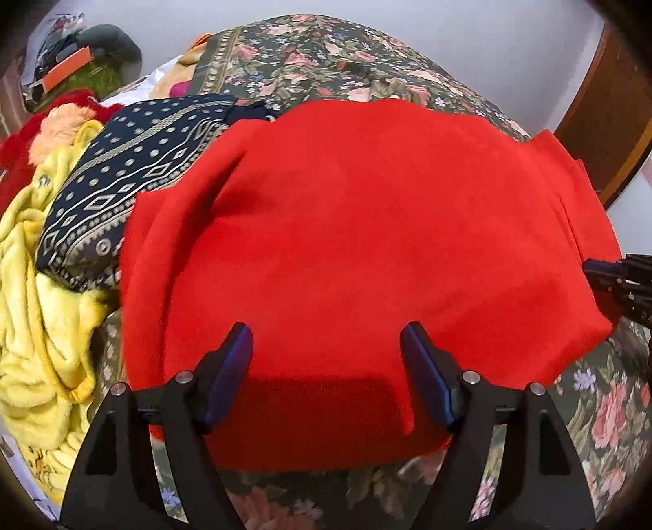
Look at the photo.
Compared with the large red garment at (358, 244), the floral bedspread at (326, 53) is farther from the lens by 221 millimetres.
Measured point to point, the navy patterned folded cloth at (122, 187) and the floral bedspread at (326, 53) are 433 millimetres apart.
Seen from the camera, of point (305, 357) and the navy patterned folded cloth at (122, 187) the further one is the navy patterned folded cloth at (122, 187).
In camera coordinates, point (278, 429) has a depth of 91 millimetres.
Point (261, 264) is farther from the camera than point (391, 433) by 33 millimetres.
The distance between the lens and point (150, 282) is 99 millimetres.
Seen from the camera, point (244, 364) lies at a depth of 95 millimetres.
